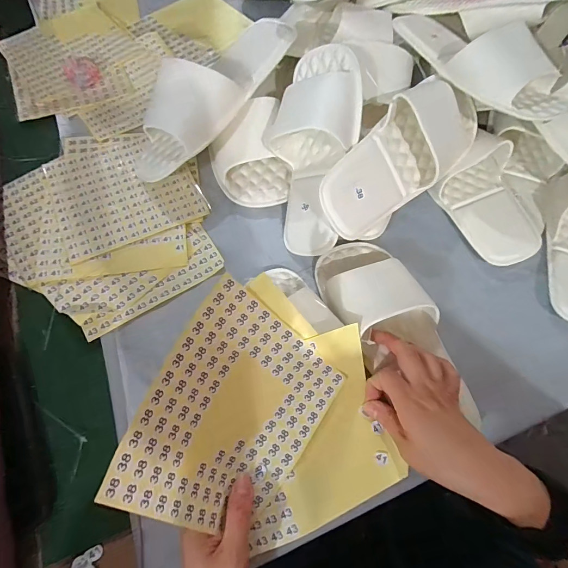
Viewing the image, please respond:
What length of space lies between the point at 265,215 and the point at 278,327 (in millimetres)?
177

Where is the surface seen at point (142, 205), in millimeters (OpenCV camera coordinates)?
(-175, -97, 427)

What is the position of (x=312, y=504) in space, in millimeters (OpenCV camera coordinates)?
(25, 195, 305)

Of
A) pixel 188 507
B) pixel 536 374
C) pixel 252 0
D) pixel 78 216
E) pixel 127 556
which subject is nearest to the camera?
pixel 188 507

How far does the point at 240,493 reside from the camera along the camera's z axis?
283mm

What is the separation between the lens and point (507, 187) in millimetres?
447

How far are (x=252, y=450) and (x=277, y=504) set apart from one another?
5.0 cm

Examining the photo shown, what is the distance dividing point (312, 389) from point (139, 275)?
23.3 centimetres

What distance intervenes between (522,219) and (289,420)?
0.364 metres

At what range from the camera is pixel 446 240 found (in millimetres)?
426

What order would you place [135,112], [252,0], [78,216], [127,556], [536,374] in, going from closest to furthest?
[127,556] → [536,374] → [78,216] → [135,112] → [252,0]

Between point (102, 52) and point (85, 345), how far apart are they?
457mm

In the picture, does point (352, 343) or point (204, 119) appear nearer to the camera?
point (352, 343)

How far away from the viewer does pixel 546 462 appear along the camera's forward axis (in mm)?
922

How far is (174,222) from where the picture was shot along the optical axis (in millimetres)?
422

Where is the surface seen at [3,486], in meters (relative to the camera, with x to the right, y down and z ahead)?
(-0.227, 0.164, 0.279)

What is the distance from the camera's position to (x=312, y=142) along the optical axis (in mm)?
409

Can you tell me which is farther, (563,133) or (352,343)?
(563,133)

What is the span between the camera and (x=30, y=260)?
1.293 ft

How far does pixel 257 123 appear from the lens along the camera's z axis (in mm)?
426

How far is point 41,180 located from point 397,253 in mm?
457

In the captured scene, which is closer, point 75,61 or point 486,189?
point 486,189

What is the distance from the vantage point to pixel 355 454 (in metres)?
0.325
